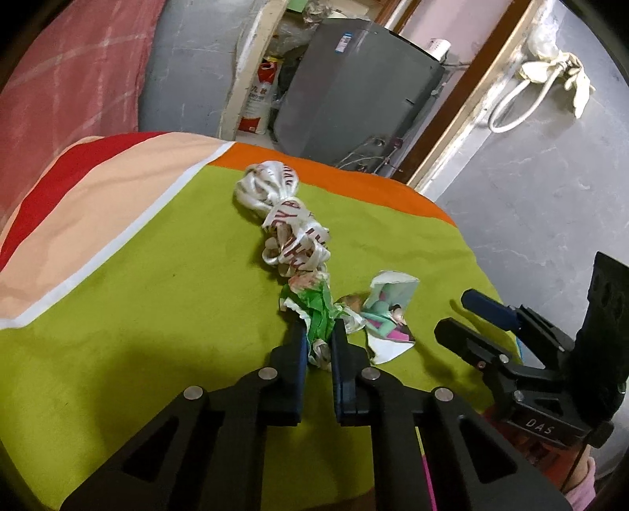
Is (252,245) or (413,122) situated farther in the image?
(413,122)

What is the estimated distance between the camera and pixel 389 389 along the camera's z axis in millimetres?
70

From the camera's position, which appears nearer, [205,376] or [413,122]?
[205,376]

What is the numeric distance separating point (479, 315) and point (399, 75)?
3.517ft

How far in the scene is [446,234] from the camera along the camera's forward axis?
255 millimetres

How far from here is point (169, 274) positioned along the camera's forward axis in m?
0.109

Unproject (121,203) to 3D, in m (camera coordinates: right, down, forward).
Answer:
(-0.122, -0.039, 0.111)

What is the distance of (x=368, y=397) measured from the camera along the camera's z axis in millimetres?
71

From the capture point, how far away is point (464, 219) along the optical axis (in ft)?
2.609

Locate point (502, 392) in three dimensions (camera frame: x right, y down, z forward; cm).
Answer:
(9.6, 6.6, 8.3)

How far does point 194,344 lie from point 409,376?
0.401ft

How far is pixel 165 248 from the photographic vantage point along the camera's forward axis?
11.6 centimetres

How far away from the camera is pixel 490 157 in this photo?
2.167 feet

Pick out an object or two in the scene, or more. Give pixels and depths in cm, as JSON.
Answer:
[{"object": "lime blanket", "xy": [157, 314], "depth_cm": 9.4}, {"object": "green crumpled wrapper", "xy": [314, 310], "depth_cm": 12.2}]

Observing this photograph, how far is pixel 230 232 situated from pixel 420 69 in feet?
3.808

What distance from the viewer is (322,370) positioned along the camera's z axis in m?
0.115

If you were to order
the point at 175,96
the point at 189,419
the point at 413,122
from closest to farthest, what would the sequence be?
1. the point at 189,419
2. the point at 175,96
3. the point at 413,122

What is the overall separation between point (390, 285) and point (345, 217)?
0.079 metres
